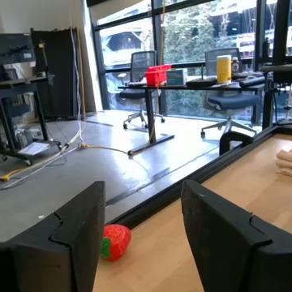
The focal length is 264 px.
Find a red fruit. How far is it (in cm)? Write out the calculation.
Pixel: (115, 242)
Opposite edges: (111, 261), (119, 224)
Size in the image = sqrt((119 - 111)^2 + (261 - 224)^2) = 38 px
True size: about 4.6 cm
Depth = focal length * true size / size in the image = 264 * 4.6 / 38 = 32.0 cm
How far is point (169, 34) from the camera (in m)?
3.924
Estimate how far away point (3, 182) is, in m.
2.732
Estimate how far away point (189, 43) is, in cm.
374.4
